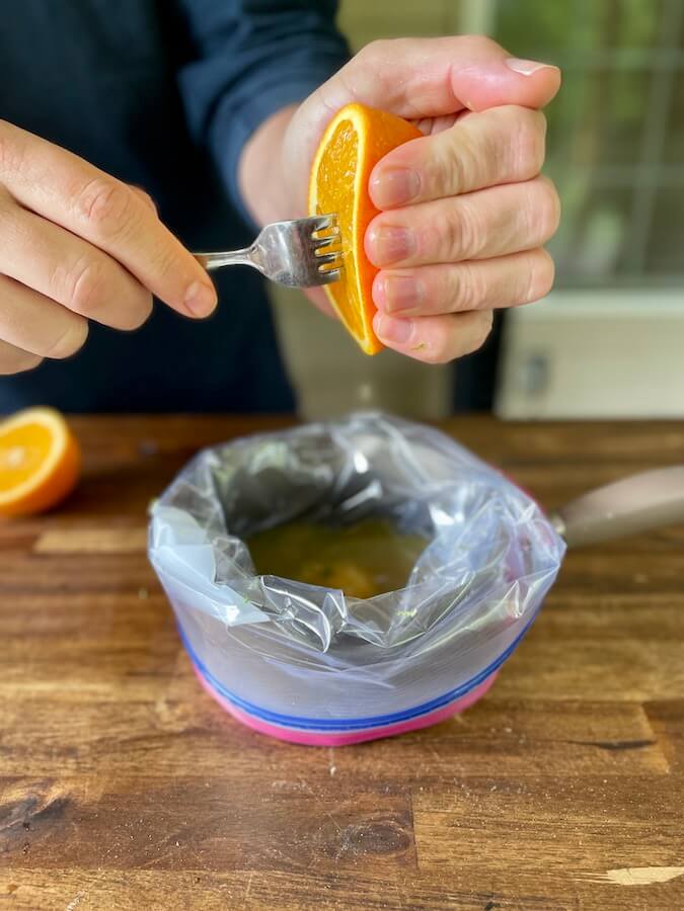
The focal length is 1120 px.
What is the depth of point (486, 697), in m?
0.426
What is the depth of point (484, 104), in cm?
40.0
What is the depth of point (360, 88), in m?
0.413
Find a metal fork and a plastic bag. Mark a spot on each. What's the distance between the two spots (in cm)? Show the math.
Metal fork: at (289, 252), depth ≈ 39.1 cm
Plastic bag: at (334, 629), depth ≈ 38.7 cm
Offset in the image plane ≈ 13.2 cm
Depth offset = 39.1 - 38.7 = 0.4 cm
Total distance = √(offset in the image plane² + depth offset²) = √(13.2² + 0.4²) = 13.2 cm
